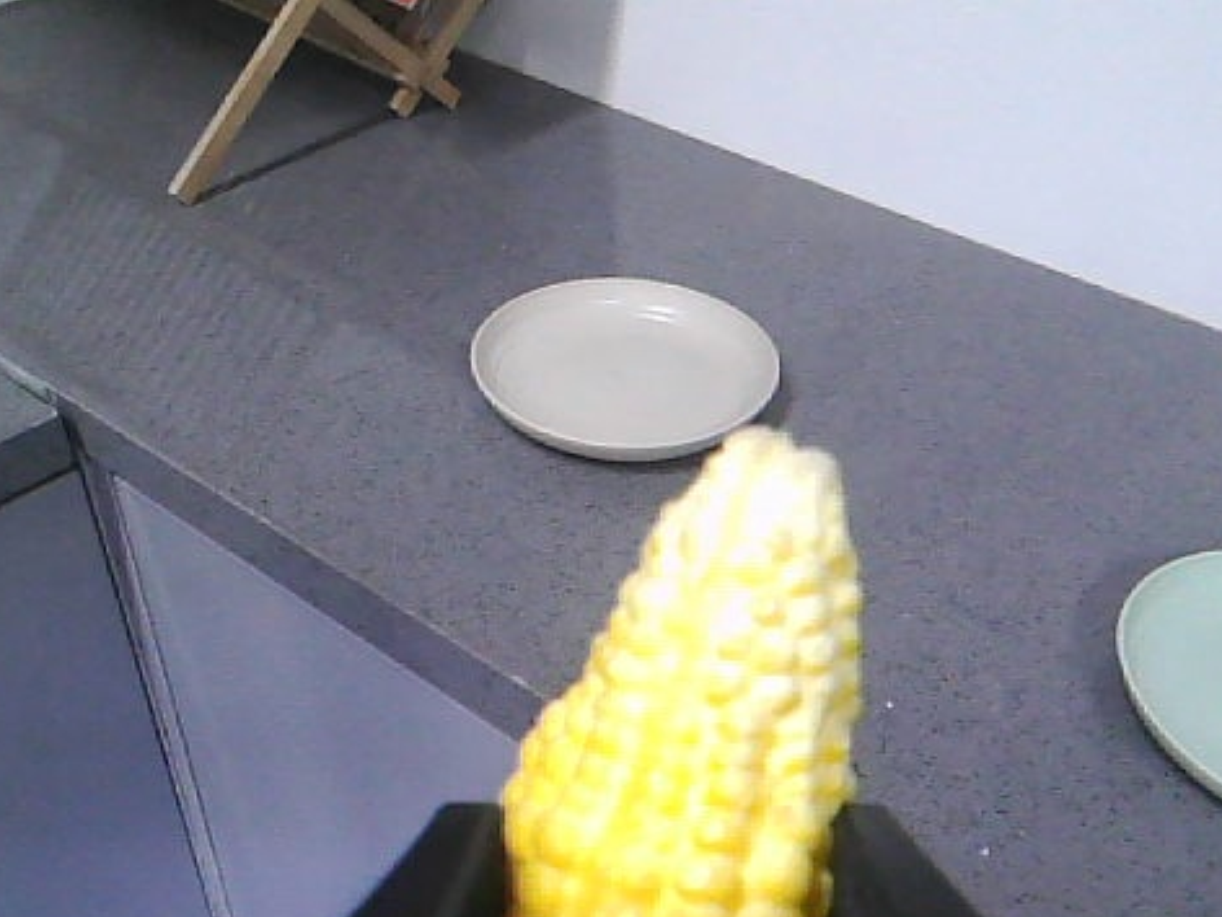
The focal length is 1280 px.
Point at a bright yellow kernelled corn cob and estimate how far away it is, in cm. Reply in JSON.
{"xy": [677, 788], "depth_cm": 10.3}
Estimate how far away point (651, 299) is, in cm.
89.8
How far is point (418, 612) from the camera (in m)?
0.678
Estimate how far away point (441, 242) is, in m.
0.970
